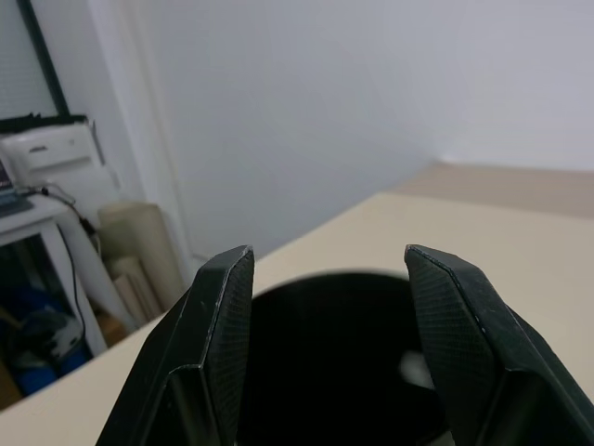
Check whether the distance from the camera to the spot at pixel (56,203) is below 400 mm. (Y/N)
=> N
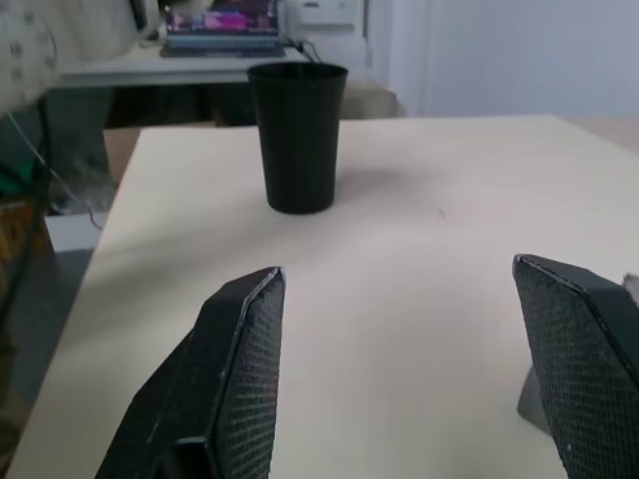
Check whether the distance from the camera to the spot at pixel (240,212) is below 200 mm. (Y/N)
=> N
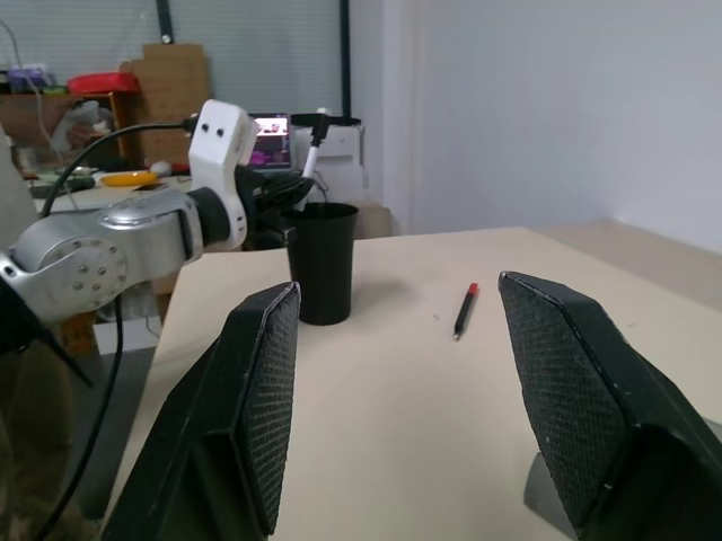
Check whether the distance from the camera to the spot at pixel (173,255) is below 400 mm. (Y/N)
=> Y
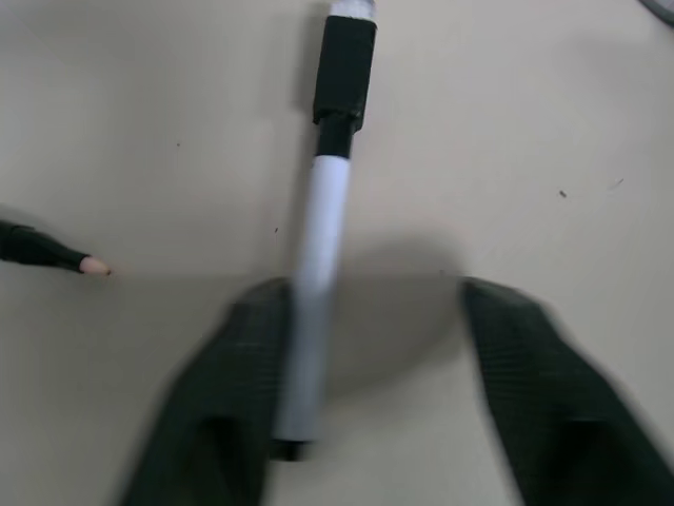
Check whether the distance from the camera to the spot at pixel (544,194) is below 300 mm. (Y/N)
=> Y
